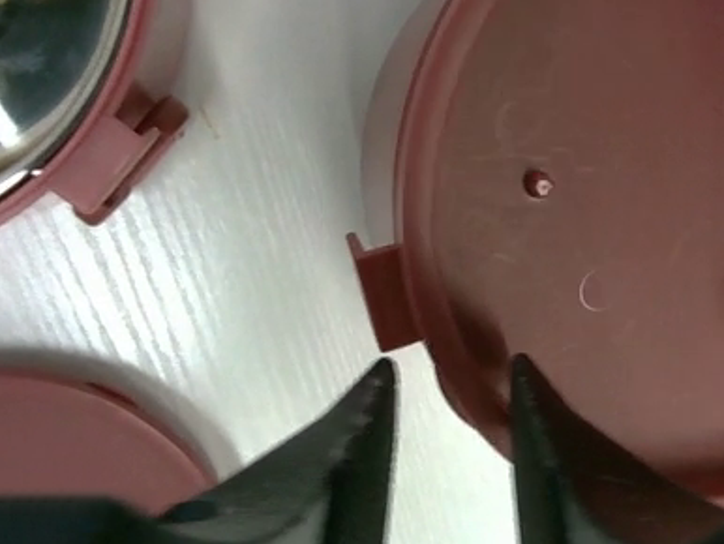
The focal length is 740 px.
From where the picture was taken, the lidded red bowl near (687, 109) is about 14 centimeters away.
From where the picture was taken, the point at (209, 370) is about 24 centimeters away.
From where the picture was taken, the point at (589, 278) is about 15 centimeters away.
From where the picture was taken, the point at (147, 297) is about 23 centimeters away.
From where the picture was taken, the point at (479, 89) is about 14 centimeters away.
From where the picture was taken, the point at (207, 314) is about 24 centimeters away.
